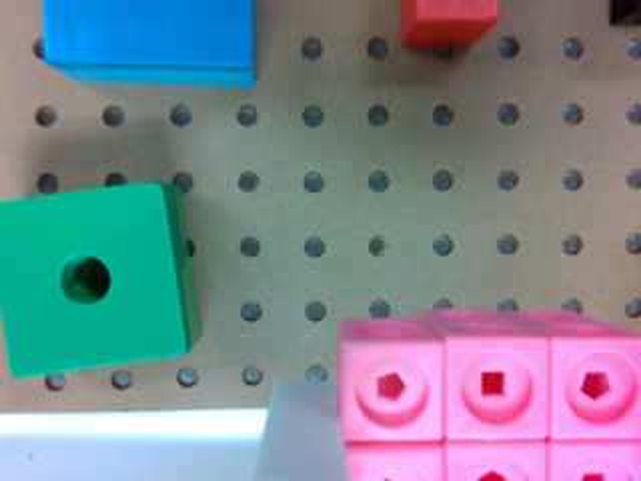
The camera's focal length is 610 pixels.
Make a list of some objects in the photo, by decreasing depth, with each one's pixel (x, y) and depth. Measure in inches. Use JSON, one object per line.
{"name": "green block", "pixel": [101, 277], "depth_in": 9.0}
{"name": "blue block", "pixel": [203, 43], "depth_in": 7.9}

